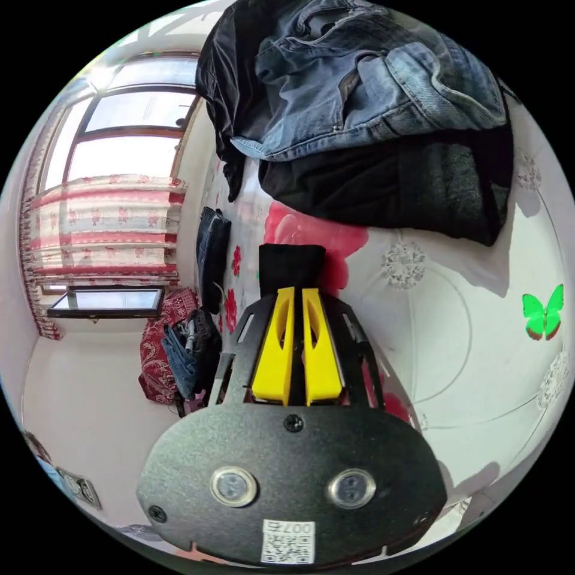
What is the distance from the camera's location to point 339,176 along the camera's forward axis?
11.6 centimetres

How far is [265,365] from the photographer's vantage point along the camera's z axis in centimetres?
7.1

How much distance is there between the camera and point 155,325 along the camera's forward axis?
4.209 feet

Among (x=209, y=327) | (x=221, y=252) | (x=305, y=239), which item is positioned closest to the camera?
(x=305, y=239)

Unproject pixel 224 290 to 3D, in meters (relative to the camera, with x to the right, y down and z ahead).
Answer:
(-0.232, -0.013, 0.578)

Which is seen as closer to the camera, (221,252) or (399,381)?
(399,381)

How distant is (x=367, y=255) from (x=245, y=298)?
304 millimetres

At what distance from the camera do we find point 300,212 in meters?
0.202

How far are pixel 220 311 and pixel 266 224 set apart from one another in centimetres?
47.1

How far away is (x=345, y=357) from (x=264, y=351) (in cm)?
3.9

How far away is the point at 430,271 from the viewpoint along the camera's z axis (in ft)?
0.281

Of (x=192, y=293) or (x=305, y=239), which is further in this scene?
(x=192, y=293)

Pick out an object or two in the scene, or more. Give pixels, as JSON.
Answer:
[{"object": "pants", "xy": [290, 266]}]

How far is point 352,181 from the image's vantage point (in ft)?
0.351

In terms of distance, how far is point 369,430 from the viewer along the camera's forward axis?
0.040m

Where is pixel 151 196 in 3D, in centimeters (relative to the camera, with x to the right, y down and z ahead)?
(-131.1, -92.8, 112.1)

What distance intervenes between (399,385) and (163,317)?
6.044 ft

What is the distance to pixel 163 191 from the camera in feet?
3.844
